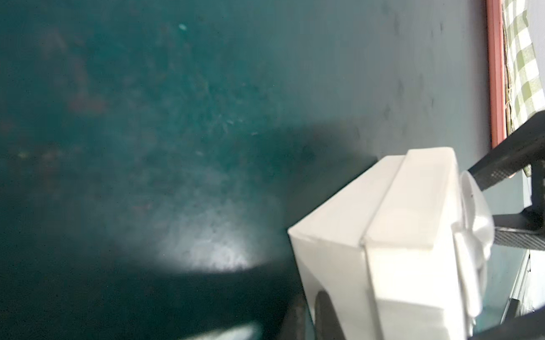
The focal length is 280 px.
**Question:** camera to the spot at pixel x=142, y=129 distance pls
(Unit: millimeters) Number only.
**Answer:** 66

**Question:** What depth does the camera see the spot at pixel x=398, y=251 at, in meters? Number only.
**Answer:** 0.071

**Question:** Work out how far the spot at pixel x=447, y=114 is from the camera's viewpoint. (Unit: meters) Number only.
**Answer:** 0.195

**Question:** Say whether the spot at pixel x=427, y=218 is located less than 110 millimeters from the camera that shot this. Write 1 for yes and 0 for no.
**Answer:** 1

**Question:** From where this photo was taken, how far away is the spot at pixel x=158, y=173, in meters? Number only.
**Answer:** 0.069

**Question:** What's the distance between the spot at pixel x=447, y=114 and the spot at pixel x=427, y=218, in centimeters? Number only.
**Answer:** 15.6

